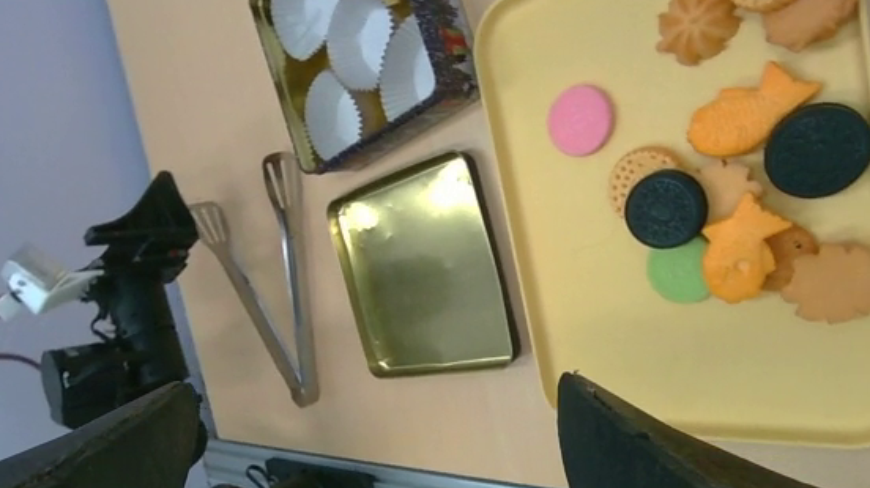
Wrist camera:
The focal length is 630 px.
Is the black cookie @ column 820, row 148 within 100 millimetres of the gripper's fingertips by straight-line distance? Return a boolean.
False
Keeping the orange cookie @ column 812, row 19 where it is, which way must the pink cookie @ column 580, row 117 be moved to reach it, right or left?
Right.
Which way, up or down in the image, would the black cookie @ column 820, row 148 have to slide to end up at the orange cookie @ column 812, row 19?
Up.
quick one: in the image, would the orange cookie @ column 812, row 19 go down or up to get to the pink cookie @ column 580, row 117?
Down.
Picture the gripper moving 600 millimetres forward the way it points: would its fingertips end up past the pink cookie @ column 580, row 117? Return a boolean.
True
